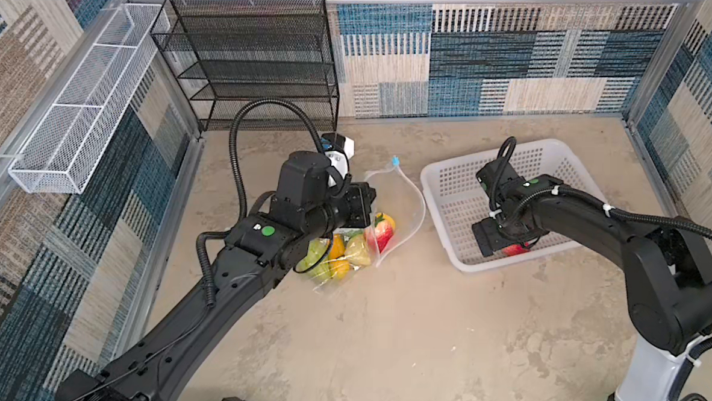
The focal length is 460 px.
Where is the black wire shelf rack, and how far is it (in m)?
(218, 49), 1.084 m
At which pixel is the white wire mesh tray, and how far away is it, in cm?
(62, 153), 71.8 cm
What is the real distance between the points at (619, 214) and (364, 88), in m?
0.759
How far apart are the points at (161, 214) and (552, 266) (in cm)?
91.1
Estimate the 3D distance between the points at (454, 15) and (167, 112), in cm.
74.1
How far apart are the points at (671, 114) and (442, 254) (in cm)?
68.7
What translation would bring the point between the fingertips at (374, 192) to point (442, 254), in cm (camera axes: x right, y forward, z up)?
12.6, 8.5, -12.4
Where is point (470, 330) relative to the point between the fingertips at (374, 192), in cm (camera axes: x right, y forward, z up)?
17.9, 9.1, -26.9
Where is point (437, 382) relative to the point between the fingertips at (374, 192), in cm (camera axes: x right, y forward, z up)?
11.1, 3.6, -34.4
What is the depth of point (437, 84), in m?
1.186
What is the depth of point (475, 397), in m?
0.804
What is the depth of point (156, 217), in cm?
107.4
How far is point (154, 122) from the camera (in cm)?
107.8
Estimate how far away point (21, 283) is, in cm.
69.2
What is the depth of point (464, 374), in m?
0.829
